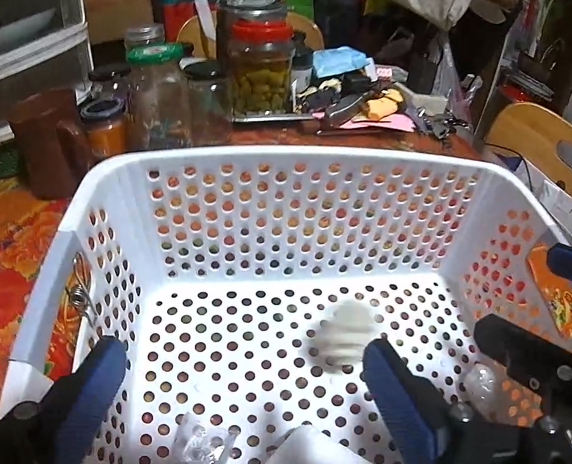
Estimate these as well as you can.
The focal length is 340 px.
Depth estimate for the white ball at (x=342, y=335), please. approx. 9.9 inches
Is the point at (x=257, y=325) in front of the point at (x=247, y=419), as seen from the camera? no
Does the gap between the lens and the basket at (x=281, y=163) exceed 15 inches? no
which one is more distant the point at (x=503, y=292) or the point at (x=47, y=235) the point at (x=47, y=235)
